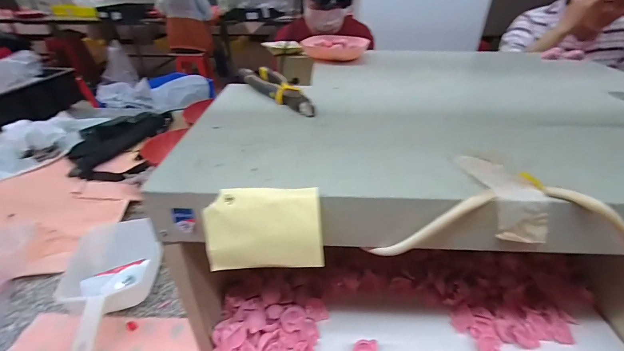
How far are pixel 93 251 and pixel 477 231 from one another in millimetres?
581

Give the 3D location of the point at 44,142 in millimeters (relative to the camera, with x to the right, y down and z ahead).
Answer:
(-718, -87, 832)

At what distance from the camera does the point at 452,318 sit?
446 millimetres

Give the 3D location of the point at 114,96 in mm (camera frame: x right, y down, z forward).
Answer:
(-1167, -465, 1830)

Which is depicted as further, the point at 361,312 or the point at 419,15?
the point at 419,15

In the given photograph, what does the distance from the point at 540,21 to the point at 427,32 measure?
680mm

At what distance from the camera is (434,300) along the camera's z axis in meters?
0.466

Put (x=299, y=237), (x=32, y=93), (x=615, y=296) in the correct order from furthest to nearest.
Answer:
(x=32, y=93) → (x=615, y=296) → (x=299, y=237)

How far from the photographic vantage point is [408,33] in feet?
5.698

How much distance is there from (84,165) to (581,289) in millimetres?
1016

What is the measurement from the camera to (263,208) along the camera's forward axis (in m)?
0.263

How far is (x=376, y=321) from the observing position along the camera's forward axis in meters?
0.463

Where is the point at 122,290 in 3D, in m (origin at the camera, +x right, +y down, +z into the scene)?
(-0.280, 0.170, 0.459)

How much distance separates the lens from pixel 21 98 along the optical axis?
919mm

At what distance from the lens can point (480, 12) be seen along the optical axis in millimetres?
1533

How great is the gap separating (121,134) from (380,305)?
2.787 ft

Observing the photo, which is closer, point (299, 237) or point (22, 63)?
point (299, 237)

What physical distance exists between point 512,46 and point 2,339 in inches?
59.16

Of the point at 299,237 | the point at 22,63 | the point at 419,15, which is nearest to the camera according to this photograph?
the point at 299,237

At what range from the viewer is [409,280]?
481 mm

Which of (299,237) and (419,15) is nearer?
(299,237)

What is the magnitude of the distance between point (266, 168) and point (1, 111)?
103.7 cm

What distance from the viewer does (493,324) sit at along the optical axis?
16.33 inches
